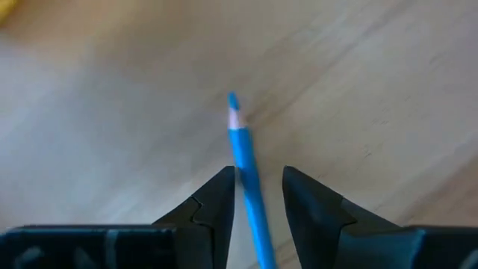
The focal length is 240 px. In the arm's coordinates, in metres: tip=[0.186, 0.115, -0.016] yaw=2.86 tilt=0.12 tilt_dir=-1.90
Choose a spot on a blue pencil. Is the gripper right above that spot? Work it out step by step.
Blue pencil: pixel (240, 138)
Where the gripper would land: (262, 178)
Error right in the picture ≈ -0.010 m
Error up in the picture ≈ 0.019 m
Picture right, in the arm's axes = (cos(yaw), sin(yaw)) = (cos(2.86), sin(2.86)) = (-0.961, 0.278)
Picture up, in the arm's axes = (-sin(yaw), cos(yaw)) = (-0.278, -0.961)
Move = error right · picture right + error up · picture up = -0.010 · (-0.961, 0.278) + 0.019 · (-0.278, -0.961) = (0.004, -0.021) m
New position = tip + move = (0.186, 0.115) + (0.004, -0.021) = (0.190, 0.094) m
Distance to move = √(0.004² + (-0.021)²) = 0.021 m
Lined up (within 0.02 m)? 0.021 ≥ 0.02, so no
